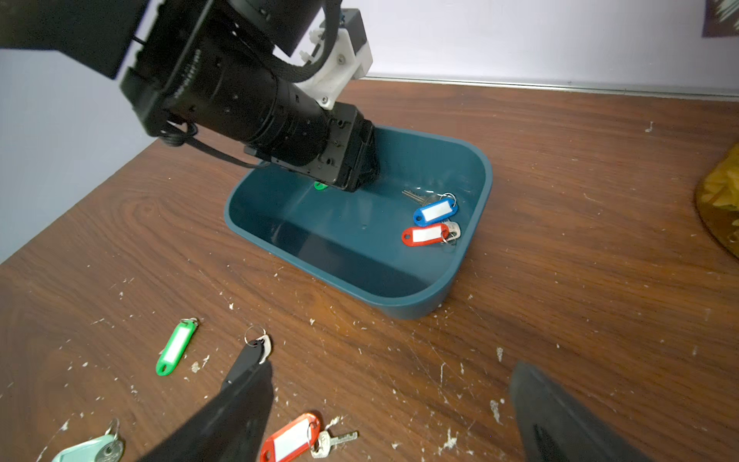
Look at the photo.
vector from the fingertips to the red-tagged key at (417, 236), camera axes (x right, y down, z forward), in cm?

3.9, -4.6, 17.6

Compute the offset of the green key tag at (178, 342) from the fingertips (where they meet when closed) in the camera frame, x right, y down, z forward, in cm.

-21.0, 5.6, 17.3

